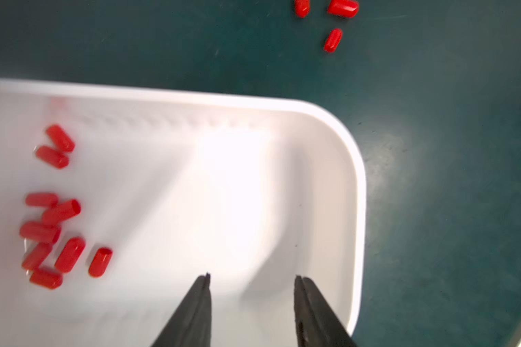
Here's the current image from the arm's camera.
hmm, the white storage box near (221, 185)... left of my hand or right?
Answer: Left.
